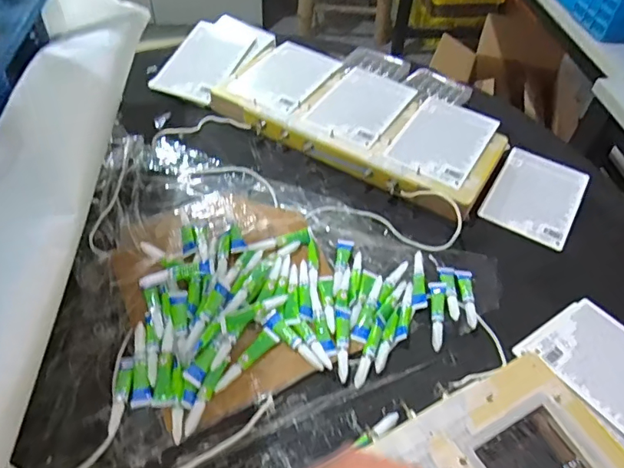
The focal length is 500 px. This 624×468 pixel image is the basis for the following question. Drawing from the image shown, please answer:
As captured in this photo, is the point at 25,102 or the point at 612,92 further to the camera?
the point at 612,92

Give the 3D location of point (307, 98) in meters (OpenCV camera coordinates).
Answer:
(-0.007, -0.206, 0.754)

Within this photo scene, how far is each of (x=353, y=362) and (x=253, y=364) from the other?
10.4 centimetres

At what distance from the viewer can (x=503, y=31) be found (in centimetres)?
245.5

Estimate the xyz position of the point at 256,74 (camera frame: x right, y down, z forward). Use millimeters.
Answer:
(-88, -253, 787)

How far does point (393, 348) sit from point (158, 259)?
283 millimetres

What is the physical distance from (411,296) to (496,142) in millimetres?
289

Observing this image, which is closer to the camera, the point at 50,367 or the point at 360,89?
the point at 50,367

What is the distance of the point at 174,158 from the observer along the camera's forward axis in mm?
707

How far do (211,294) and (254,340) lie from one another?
2.82 inches

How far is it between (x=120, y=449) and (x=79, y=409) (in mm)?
61

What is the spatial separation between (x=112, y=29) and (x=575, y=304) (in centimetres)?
65.3

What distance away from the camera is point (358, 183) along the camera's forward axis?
702 mm

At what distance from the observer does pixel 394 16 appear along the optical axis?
236.4 cm

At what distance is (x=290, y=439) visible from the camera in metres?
0.47

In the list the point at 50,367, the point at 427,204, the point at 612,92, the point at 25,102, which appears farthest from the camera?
the point at 612,92

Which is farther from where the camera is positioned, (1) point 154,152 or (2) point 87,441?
(1) point 154,152

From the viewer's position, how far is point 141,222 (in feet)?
2.06

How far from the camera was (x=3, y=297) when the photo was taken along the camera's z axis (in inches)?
14.40

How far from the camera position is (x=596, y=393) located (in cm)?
50.6

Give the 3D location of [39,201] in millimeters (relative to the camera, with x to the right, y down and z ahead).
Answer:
(-229, -27, 417)

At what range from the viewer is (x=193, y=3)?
2359 millimetres

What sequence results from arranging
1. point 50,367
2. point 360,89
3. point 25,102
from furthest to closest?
1. point 360,89
2. point 50,367
3. point 25,102
